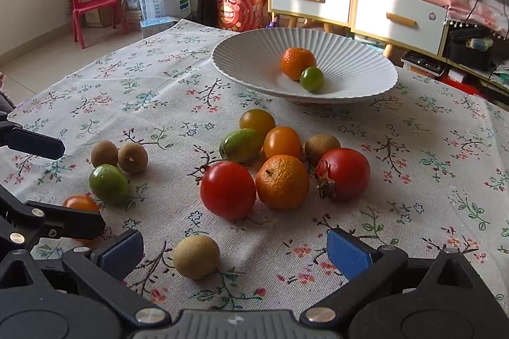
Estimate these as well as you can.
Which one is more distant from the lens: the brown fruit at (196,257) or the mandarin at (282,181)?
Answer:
mandarin
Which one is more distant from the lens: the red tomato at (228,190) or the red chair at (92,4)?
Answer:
red chair
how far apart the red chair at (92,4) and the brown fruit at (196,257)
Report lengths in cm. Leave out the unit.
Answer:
205.4
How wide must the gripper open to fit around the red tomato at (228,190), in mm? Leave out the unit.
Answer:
36
